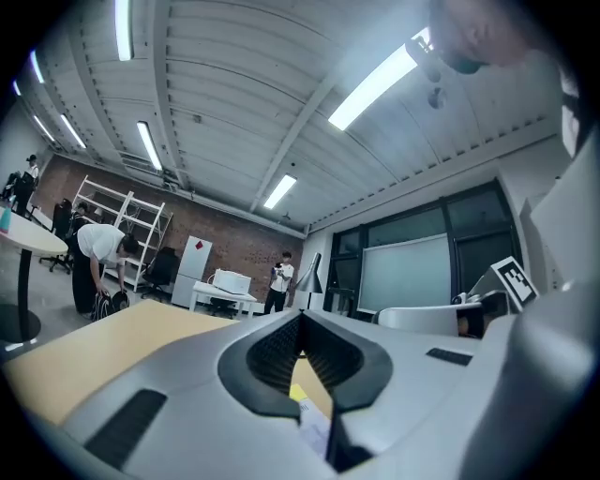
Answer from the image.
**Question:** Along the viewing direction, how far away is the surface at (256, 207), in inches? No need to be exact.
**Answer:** The camera is 147 in from the surface at (256, 207).

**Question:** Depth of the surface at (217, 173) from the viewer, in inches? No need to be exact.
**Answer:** It's about 103 in away.

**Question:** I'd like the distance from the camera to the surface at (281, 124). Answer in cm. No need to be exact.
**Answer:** The surface at (281, 124) sits about 148 cm away.

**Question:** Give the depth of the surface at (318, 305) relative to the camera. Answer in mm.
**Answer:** Approximately 3094 mm.

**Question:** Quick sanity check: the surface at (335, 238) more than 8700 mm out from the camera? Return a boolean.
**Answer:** False

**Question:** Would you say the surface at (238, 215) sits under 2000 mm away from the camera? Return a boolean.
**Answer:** False

